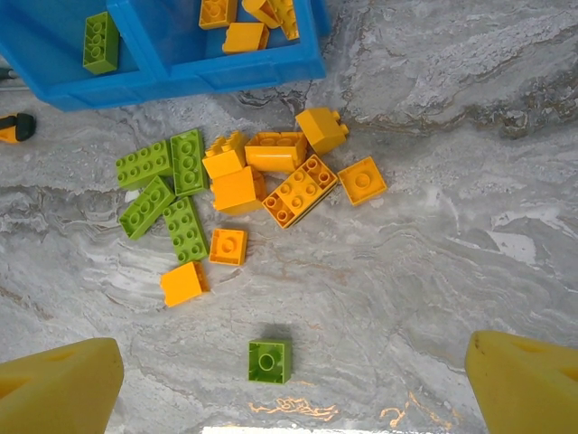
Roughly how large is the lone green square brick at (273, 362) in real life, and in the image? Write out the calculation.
Real size ≈ 3.5 cm
Edge pixels: (248, 362), (291, 362)
Size in the image = 291 - 248 = 43 px
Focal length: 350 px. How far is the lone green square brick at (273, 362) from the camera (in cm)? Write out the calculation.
Distance = focal length · real size / size in the image = 350 · 3.5 / 43 = 28.5 cm
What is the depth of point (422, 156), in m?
0.297
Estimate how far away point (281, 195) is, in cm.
30.8
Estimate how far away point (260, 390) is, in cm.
30.4
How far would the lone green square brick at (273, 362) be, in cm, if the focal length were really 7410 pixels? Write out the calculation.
Distance = focal length · real size / size in the image = 7410 · 3.5 / 43 = 603.1 cm
